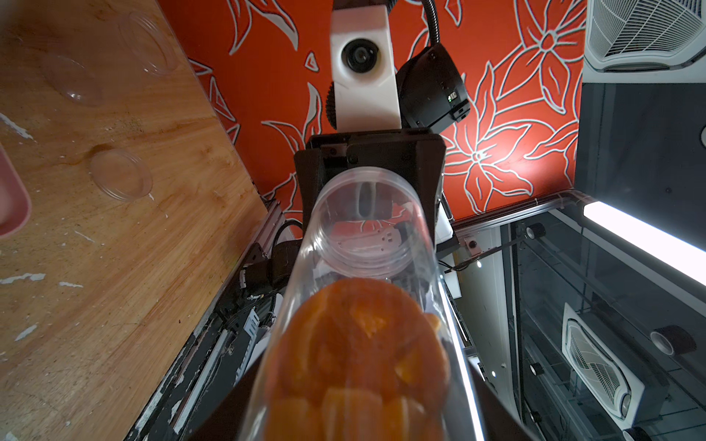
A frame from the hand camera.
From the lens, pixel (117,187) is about 32.6 cm away.
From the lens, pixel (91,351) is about 25.4 cm away.
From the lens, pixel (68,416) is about 22.6 cm away.
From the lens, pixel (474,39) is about 62.1 cm away.
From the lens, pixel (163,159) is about 41.2 cm away.
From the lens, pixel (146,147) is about 38.7 cm away.
